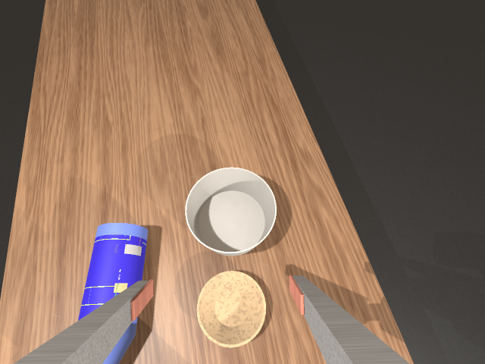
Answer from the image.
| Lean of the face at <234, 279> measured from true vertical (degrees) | 44 |
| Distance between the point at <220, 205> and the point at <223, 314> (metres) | 0.150 |
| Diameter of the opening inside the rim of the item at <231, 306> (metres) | 0.080 |
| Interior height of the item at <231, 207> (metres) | 0.058 |
